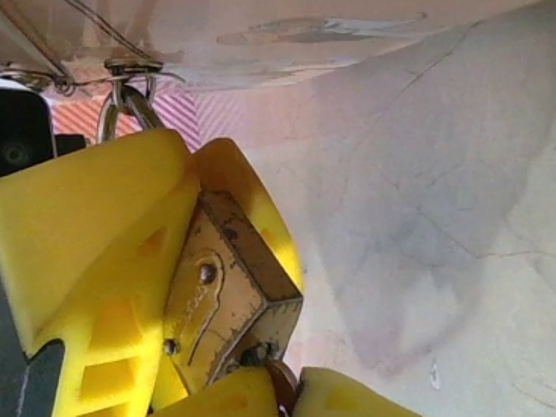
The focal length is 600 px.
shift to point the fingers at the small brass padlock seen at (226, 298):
left by 0.009 m; up by 0.013 m
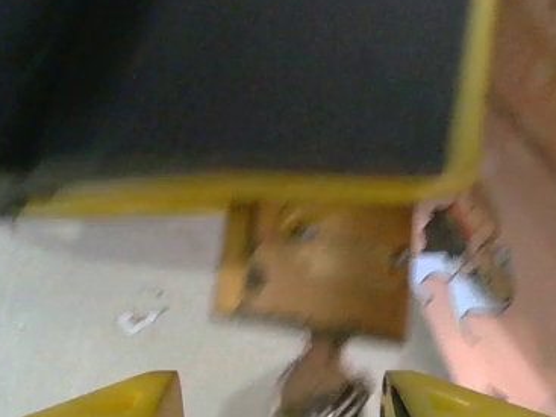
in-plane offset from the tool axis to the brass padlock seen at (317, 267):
right by 0.004 m; up by 0.029 m
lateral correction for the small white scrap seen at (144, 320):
left by 0.032 m
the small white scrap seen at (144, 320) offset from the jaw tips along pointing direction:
0.043 m
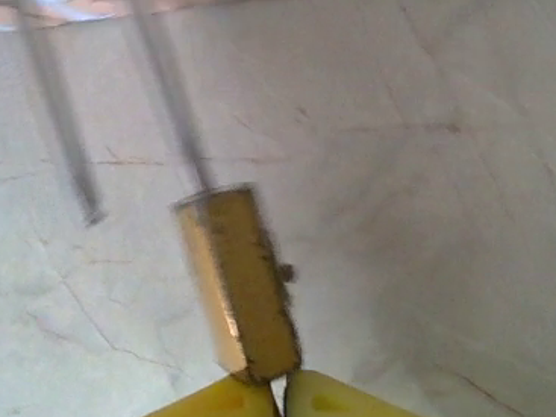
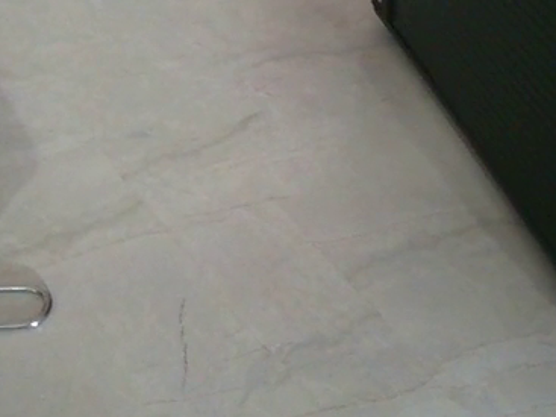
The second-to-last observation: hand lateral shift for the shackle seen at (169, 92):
left by 0.029 m
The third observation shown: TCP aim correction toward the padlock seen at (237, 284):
left by 0.006 m; up by 0.024 m
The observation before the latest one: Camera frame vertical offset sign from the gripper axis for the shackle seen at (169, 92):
up
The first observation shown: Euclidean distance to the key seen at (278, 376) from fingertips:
0.009 m
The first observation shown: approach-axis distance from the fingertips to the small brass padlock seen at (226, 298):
0.009 m
